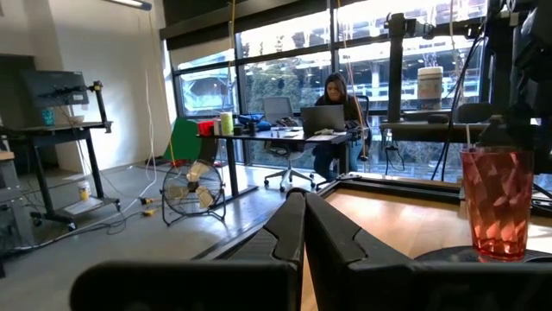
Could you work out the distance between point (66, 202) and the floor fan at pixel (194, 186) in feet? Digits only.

6.0

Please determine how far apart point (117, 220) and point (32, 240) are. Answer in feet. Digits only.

2.3

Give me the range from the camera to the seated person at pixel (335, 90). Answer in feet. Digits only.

8.8

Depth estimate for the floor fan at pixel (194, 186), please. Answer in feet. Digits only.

9.3

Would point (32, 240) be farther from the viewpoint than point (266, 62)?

No.

